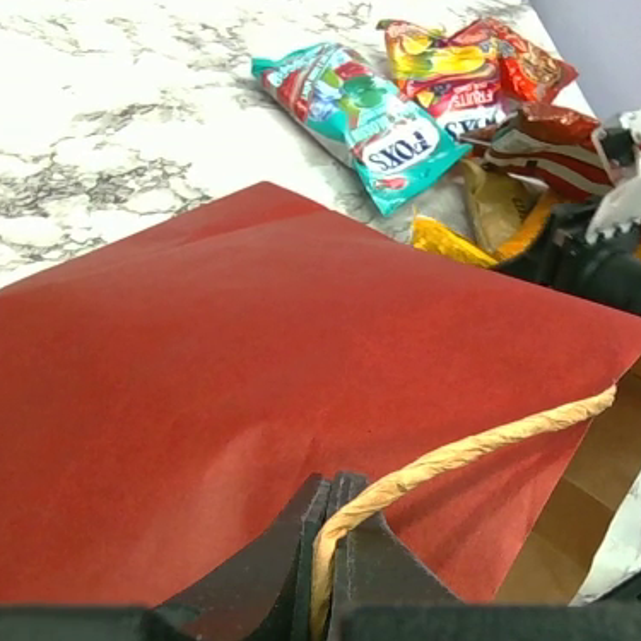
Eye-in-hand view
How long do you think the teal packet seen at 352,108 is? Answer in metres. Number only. 0.161
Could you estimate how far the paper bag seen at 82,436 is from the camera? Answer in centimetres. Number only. 20.1
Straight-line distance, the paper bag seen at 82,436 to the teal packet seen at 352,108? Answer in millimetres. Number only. 443
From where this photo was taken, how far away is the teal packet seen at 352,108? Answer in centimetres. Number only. 55.6
